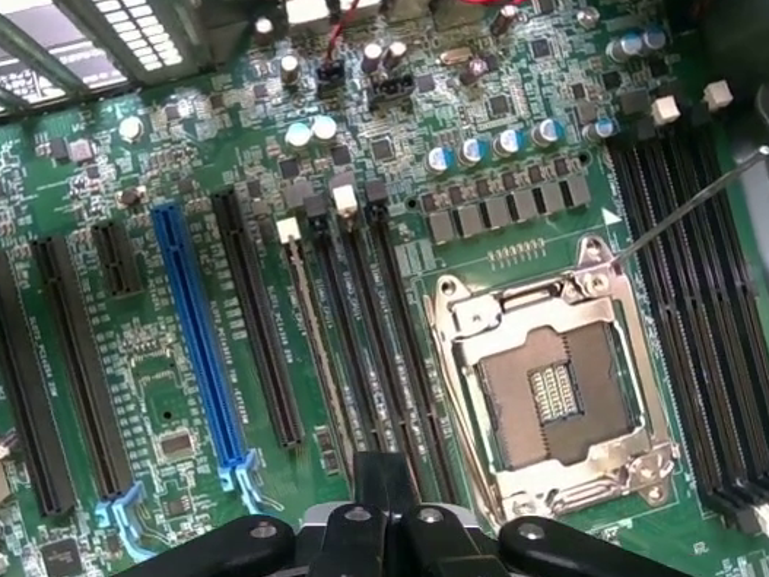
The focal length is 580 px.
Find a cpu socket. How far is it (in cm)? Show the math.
Location: (549, 374)
Endpoints: (524, 285), (584, 507)
Size in the image = √((584 - 524)² + (507 - 285)²) = 230 px
Physical size ≈ 8.4 cm
Depth = focal length · physical size / size in the image = 580 · 8.4 / 230 = 21.2 cm
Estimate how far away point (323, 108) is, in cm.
20.6
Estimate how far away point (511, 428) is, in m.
0.207
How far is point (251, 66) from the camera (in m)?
0.205
